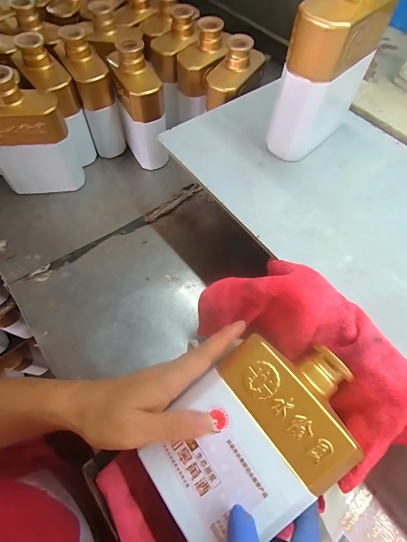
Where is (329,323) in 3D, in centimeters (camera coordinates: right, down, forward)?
(10.1, 4.2, 23.2)

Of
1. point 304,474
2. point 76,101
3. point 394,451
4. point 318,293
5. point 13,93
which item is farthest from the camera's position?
point 76,101

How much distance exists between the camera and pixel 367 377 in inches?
8.53

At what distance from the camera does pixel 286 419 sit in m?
0.206

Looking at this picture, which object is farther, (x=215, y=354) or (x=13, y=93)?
(x=13, y=93)

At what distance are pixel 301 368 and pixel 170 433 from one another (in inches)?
4.36

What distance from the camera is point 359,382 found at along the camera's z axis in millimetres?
221

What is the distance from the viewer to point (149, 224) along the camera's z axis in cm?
45.5

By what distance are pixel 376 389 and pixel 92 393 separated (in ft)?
0.710

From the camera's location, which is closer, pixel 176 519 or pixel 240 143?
pixel 176 519

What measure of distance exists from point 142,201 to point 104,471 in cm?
36.8

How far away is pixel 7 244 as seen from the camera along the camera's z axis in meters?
0.427

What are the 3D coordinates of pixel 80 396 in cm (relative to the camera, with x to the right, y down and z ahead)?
(-10.0, 10.1, 23.2)

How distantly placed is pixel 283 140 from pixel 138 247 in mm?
241

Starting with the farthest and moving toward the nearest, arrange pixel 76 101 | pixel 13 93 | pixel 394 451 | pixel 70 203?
pixel 70 203, pixel 76 101, pixel 13 93, pixel 394 451

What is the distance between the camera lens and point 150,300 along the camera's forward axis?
387 mm

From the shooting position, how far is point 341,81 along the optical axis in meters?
0.287

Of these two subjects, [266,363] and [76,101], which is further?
[76,101]

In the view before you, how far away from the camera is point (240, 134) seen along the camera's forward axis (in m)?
0.369

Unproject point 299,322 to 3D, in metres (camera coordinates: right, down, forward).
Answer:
(0.080, 0.043, 0.240)

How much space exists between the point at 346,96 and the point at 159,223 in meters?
0.287

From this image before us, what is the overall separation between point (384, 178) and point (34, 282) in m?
0.464

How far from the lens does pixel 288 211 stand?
0.309 meters
